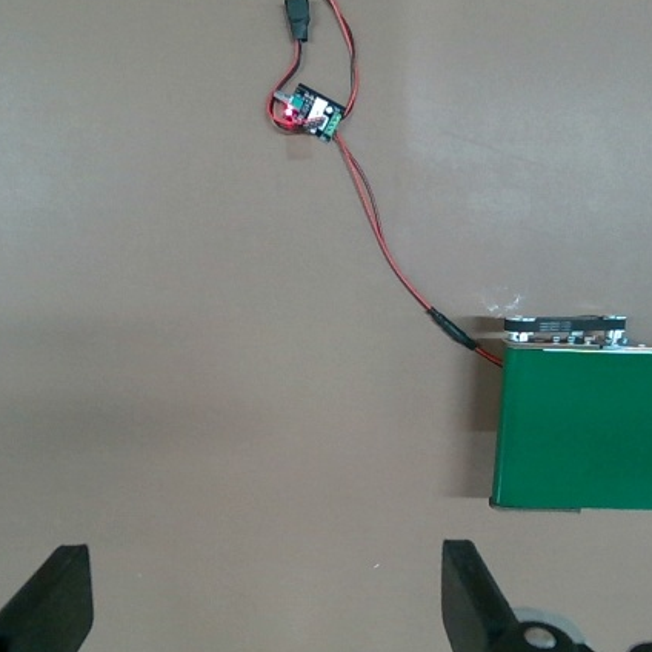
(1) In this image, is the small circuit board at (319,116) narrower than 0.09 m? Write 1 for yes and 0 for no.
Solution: 1
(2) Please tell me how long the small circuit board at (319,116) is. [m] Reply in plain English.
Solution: The actual length of the small circuit board at (319,116) is close to 0.064 m.
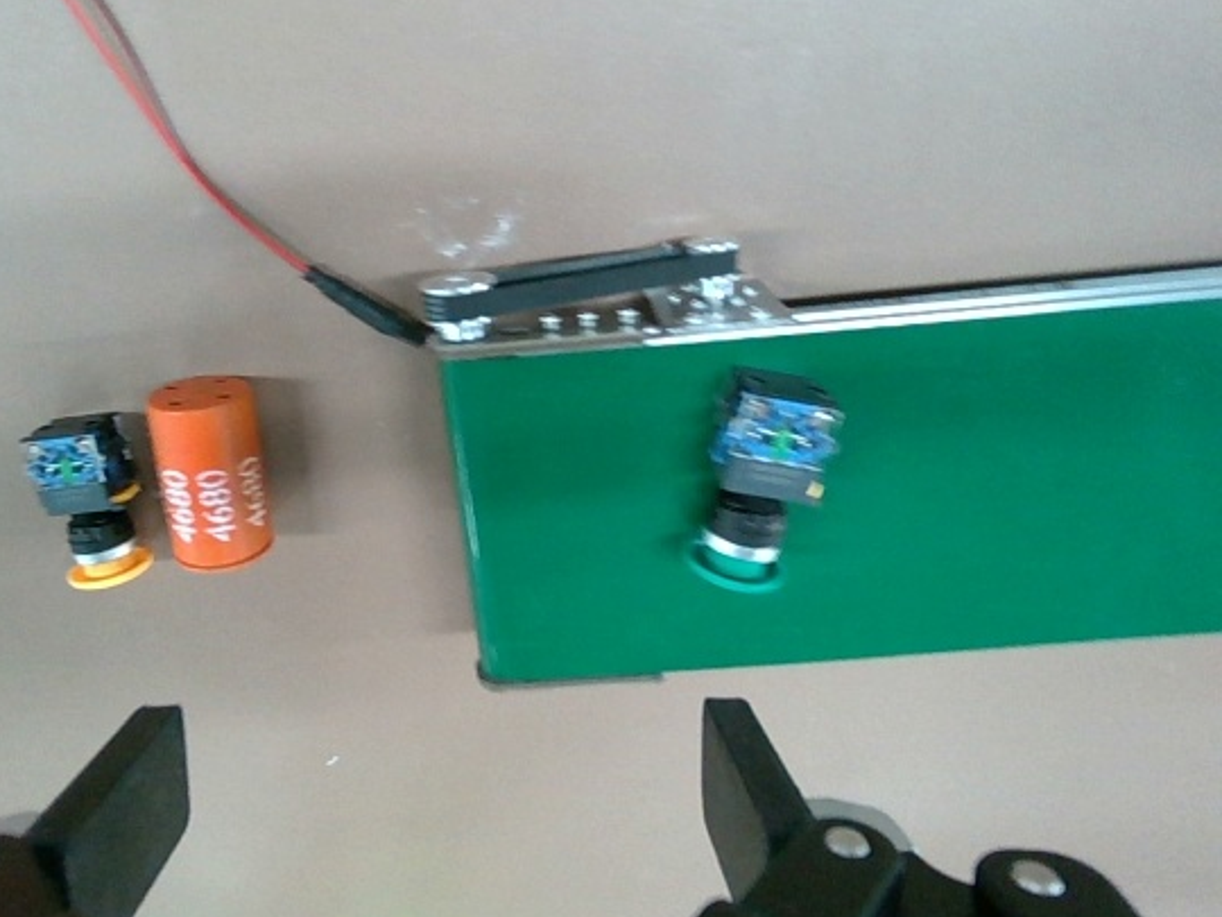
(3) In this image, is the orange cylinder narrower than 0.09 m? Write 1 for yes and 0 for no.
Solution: 1
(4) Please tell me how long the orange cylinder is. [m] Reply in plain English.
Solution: The actual length of the orange cylinder is close to 0.086 m.
